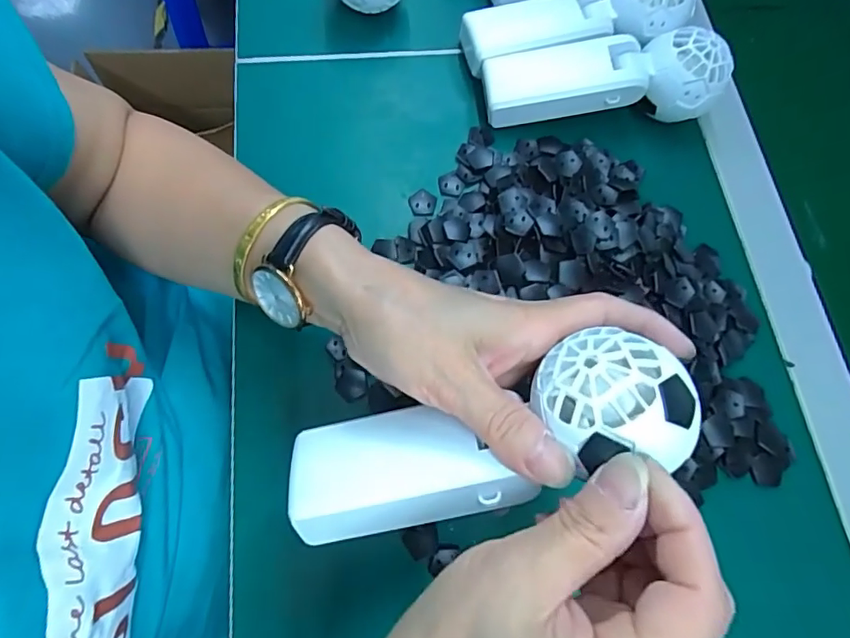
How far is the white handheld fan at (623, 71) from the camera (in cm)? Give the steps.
Edges: (483, 94), (734, 66)
Actual span ≈ 17.7 cm
Span in the image = √((734 - 483)² + (94 - 66)²) = 253 px
Focal length ≈ 520 px
Distance from the camera = focal length × actual span / span in the image = 520 × 17.7 / 253 = 36.4 cm
